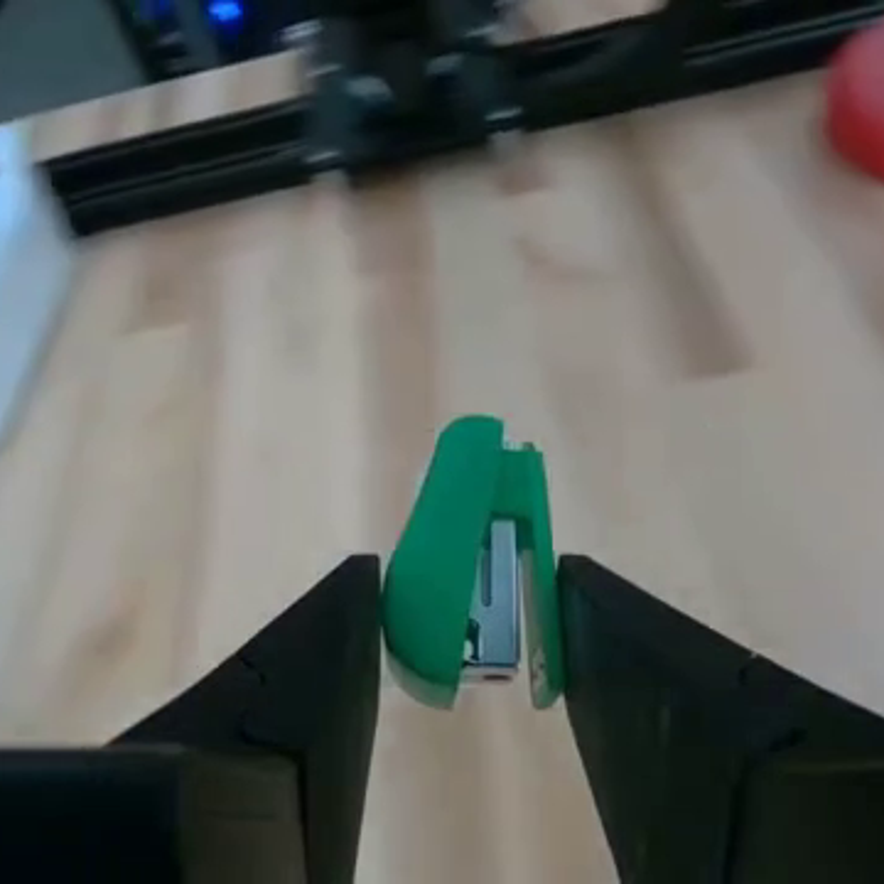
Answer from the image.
Query: How wide should I open the fingers to get around the green stapler?
Result: Approximately 2.2 cm.
Query: How far does the green stapler extend at its longest?
Result: 3.6 cm or so.
